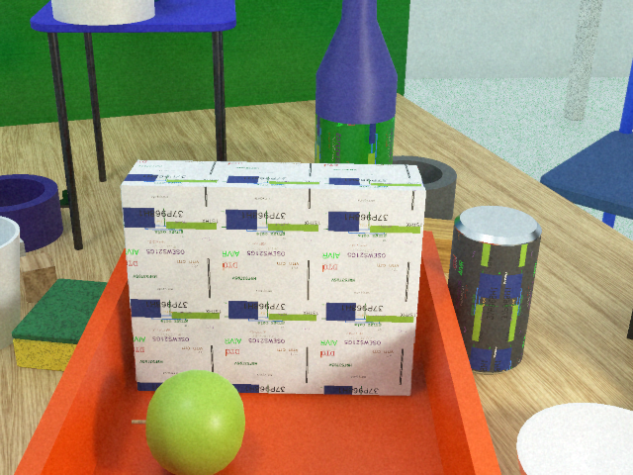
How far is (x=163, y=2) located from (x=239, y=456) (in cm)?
47.9

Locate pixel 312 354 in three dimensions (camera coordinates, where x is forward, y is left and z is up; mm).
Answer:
(597, 3, -86)

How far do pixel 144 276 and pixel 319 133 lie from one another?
0.846ft

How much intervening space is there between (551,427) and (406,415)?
106 mm

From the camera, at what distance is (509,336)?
2.061ft

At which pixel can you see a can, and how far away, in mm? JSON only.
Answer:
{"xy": [494, 283], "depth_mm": 605}

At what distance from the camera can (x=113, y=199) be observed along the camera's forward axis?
94.9 centimetres

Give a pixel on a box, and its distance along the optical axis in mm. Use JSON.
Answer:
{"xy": [275, 273], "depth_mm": 571}

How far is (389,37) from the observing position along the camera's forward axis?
1330 millimetres

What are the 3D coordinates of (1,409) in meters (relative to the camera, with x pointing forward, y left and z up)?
(0.597, 0.232, -0.126)

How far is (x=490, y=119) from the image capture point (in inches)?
133.67

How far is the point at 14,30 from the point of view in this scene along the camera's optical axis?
113.3 centimetres

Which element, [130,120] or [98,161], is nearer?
[98,161]

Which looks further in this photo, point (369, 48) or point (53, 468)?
point (369, 48)

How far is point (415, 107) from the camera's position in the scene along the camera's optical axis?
1305 millimetres

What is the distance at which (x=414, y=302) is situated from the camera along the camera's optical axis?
57.9 cm

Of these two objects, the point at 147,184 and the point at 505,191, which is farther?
the point at 505,191

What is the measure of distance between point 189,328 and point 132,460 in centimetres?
10.0

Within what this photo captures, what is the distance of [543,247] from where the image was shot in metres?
0.85
